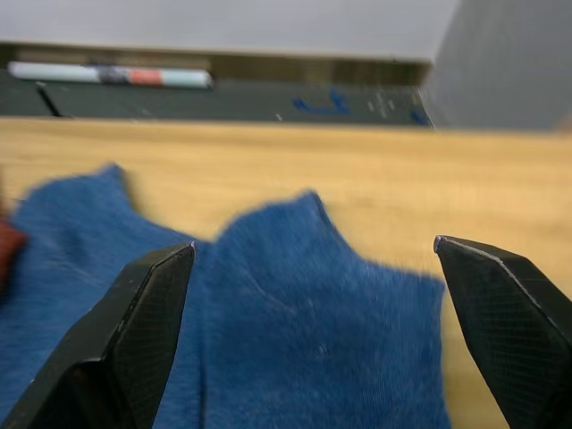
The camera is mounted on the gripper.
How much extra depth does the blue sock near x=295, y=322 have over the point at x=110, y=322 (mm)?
87 millimetres
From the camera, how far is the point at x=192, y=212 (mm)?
179 millimetres
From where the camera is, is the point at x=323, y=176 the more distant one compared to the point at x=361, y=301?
yes
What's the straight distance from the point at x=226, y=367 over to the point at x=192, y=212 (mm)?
78 millimetres
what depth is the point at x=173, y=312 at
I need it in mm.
88 millimetres
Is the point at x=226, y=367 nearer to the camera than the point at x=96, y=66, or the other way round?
the point at x=226, y=367
